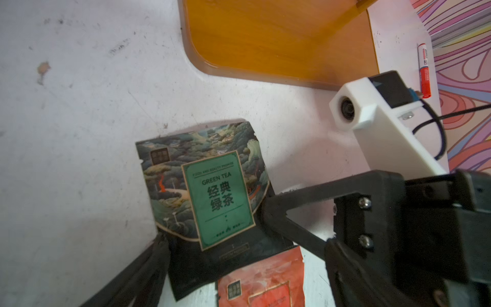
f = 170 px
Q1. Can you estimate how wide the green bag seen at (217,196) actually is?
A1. Looks like 8.1 centimeters.

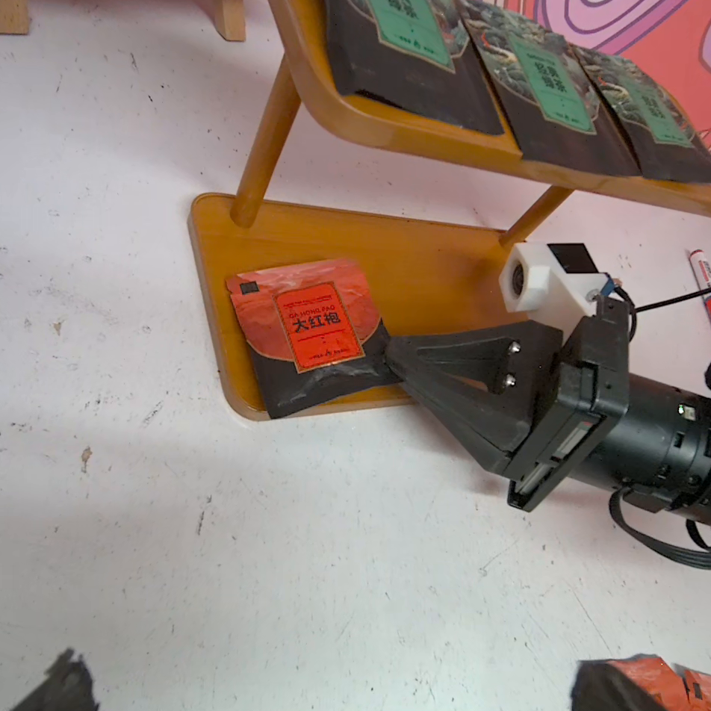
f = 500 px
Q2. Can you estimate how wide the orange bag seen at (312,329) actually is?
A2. Looks like 7.5 centimeters.

